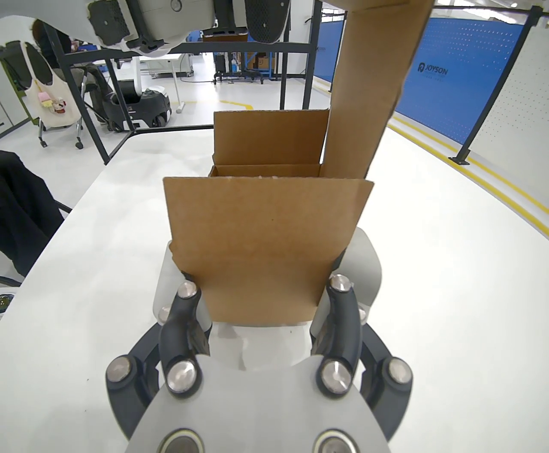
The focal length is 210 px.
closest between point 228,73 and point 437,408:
point 437,408
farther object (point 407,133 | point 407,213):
point 407,133
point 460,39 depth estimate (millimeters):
1520
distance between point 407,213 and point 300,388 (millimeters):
270
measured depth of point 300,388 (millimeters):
55
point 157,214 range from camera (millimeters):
249
